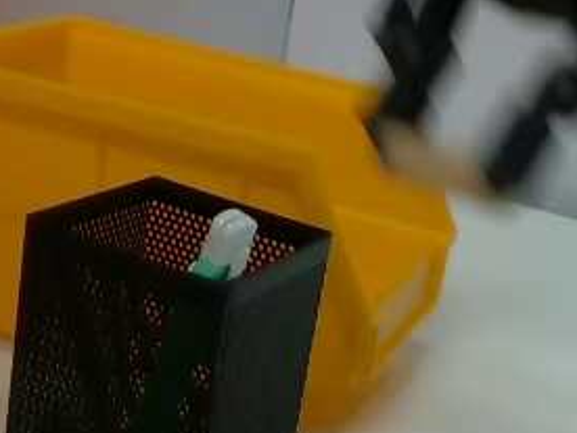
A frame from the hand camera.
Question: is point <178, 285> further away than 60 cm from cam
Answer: No.

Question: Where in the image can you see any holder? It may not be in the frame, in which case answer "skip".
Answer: <162, 388>

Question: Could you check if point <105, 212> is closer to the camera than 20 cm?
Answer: No.

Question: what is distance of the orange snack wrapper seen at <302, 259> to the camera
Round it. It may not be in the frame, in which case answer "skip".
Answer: skip

